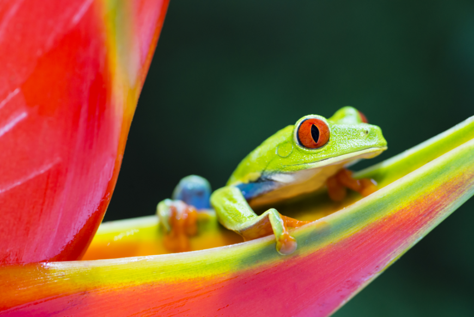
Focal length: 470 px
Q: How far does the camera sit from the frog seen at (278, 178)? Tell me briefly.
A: 0.104 metres or so.
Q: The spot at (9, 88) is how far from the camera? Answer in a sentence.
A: It's roughly 0.070 metres from the lens.
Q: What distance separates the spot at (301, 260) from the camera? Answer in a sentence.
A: I'd estimate 0.080 metres.
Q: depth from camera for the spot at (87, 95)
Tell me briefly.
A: About 0.072 metres from the camera.
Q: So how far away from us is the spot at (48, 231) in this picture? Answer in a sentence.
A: I'd estimate 0.075 metres.
